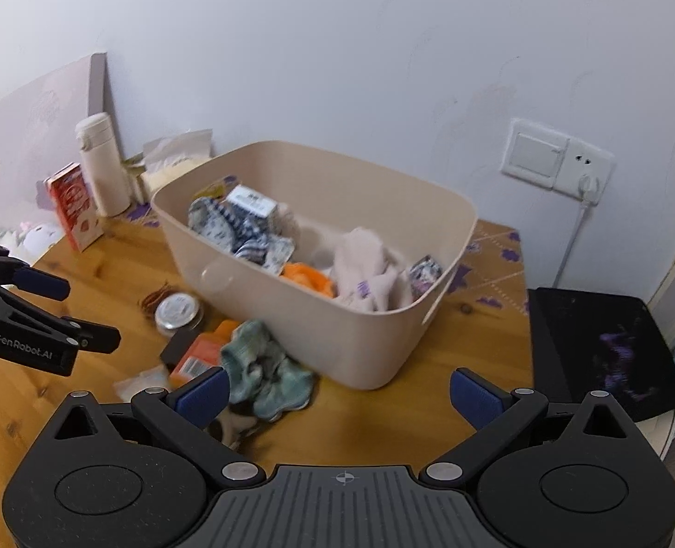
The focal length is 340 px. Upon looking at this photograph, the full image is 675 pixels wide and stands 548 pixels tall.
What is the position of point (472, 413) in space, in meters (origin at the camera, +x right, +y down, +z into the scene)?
(0.046, 0.047, 0.106)

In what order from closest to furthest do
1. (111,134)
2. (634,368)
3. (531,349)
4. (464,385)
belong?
(464,385) < (531,349) < (634,368) < (111,134)

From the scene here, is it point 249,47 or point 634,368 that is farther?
point 249,47

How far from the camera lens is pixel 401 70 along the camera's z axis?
0.432 meters

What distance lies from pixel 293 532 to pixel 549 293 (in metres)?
0.559

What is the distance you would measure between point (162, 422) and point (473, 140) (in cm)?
51.9

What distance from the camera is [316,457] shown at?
0.247m

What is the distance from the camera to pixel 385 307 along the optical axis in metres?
0.250

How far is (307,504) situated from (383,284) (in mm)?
213

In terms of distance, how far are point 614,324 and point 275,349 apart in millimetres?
528

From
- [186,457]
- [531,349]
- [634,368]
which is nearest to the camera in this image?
[186,457]

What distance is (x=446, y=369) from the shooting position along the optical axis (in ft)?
1.032

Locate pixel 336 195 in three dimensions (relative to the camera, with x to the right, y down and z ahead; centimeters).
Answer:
(-0.1, -9.8, 42.8)

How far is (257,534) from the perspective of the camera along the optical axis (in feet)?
0.131

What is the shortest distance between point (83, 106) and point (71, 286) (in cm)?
43.7

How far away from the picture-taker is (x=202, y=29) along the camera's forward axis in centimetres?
45.3

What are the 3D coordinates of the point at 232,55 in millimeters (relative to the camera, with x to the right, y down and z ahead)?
(-175, -366, 478)

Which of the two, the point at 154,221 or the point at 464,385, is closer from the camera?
the point at 464,385

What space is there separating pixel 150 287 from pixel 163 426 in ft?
1.220

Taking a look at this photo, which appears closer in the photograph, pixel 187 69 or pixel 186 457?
pixel 186 457

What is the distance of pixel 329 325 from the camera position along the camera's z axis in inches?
9.33

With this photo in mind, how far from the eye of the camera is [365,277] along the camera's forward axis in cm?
27.3

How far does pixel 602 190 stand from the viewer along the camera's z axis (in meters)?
0.420
